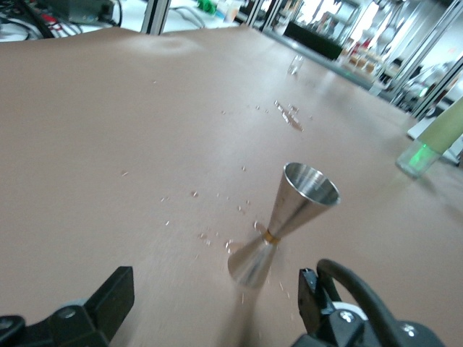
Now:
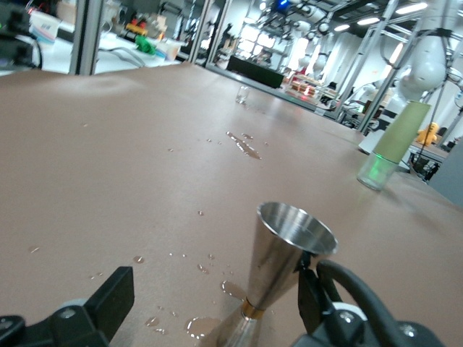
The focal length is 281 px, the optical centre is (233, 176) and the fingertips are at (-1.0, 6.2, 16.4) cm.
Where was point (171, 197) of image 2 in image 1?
[221, 152]
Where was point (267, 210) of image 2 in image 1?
[291, 168]
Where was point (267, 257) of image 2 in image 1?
[285, 204]
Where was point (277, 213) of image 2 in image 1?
[299, 171]
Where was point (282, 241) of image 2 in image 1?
[298, 193]
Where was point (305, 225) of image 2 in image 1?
[320, 183]
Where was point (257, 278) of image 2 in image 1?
[276, 217]
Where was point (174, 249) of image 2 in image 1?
[221, 192]
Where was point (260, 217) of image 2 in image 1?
[284, 172]
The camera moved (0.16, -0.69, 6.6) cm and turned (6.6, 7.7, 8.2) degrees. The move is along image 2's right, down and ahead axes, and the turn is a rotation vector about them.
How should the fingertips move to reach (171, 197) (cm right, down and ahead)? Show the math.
Same point in image 1: (221, 152)
Lens distortion: small
Corrected for the turn = (221, 152) rotated by (-6.6, -7.7, -8.2) degrees = (182, 189)
Shift in x = 182 - 171 = 11 px
Pixels from centre = 182 - 233 = -51 px
Depth = (focal length × move right - pixels from centre × move ahead) / shift = (281 × 0.16 - (-51) × 6.6) / 11 = (44.96 - (-336.6)) / 11 = 381.56 / 11 = 34.7 cm
Right of the camera = (x - centre x) × depth / focal length = (171 - 233) × 34.7 / 281 = -7.7 cm
Down from the camera = (y - centre y) × depth / focal length = (197 - 176) × 34.7 / 281 = 2.6 cm
Offset = (right, down, depth) - fingertips = (-7.7, 2.6, 34.7) - (-1.0, 6.2, 16.4) = (-6.7, -3.6, 18.3) cm
Between the fingers? no
